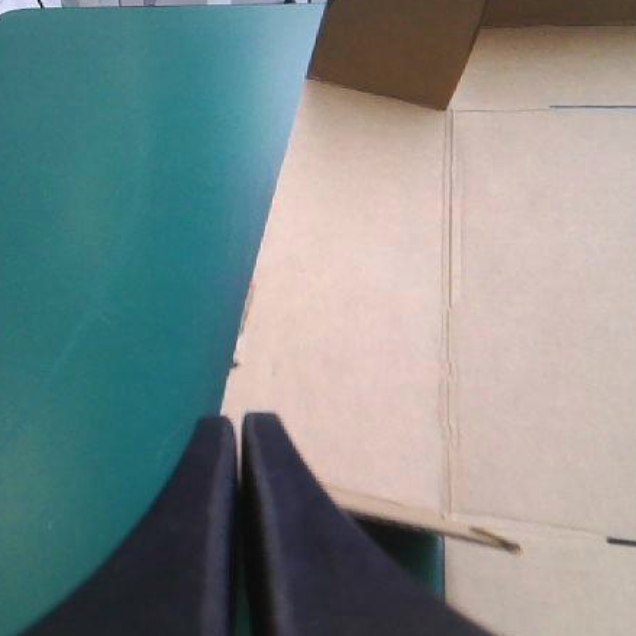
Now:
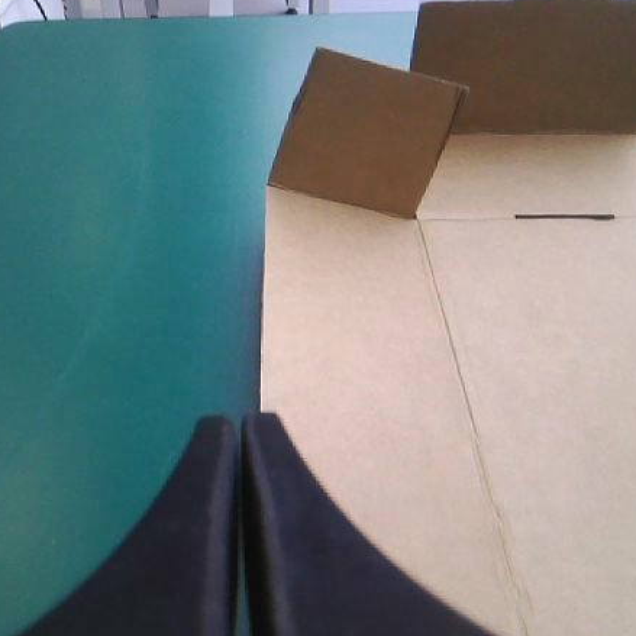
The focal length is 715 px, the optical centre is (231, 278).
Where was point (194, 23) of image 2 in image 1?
[193, 11]
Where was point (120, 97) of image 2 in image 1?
[118, 84]
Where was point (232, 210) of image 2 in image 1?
[231, 198]
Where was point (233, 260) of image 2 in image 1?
[232, 248]
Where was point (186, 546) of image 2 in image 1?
on the gripper
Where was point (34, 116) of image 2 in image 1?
[29, 103]
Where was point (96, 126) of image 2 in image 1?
[93, 113]
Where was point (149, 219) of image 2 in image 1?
[147, 207]
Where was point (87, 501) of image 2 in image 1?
[83, 491]
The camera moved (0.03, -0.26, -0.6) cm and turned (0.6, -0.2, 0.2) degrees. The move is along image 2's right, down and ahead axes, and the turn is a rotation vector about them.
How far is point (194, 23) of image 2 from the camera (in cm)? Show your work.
In image 1: (193, 11)
Lens distortion: small
Without the rotation = (193, 11) rotated by (-0.6, 0.2, -0.2) degrees = (195, 20)
Shift in y = 20 - 23 = -3 px, too small to triangulate
Estimated depth ≈ 71.8 cm
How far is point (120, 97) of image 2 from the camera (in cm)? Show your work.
In image 1: (118, 84)
Lens distortion: small
Without the rotation = (118, 84) rotated by (-0.6, 0.2, -0.2) degrees = (120, 93)
Shift in y = 93 - 97 = -4 px, too small to triangulate
Estimated depth ≈ 60.1 cm
